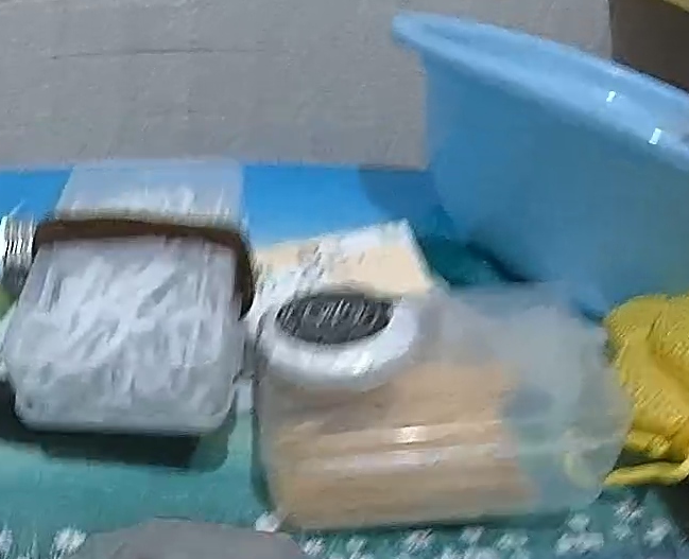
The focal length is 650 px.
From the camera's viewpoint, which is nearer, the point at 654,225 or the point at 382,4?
the point at 654,225

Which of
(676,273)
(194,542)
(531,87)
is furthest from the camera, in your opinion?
(676,273)

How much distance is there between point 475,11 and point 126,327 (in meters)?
0.737

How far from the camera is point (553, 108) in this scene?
21.6cm

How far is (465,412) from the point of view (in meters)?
0.152

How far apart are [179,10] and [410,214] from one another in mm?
459

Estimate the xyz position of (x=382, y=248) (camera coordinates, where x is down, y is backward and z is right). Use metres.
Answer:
(-0.010, -0.215, 0.013)

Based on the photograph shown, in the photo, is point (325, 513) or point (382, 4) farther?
point (382, 4)

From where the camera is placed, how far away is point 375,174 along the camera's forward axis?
38.5cm

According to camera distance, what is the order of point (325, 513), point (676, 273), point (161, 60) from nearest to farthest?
point (325, 513) < point (676, 273) < point (161, 60)

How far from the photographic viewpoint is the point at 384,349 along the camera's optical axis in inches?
5.94

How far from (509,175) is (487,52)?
169 millimetres

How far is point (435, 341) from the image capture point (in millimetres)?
168

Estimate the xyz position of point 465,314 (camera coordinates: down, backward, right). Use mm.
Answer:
(9, -178, 33)

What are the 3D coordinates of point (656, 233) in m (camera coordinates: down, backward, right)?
(-0.024, -0.237, 0.123)

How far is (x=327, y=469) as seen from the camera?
0.470 ft

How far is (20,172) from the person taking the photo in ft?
1.094

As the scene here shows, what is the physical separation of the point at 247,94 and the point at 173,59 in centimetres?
9.4

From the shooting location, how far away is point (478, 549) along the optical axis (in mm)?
159

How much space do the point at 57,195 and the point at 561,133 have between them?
0.235 meters

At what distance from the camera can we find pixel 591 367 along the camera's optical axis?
16.0 centimetres
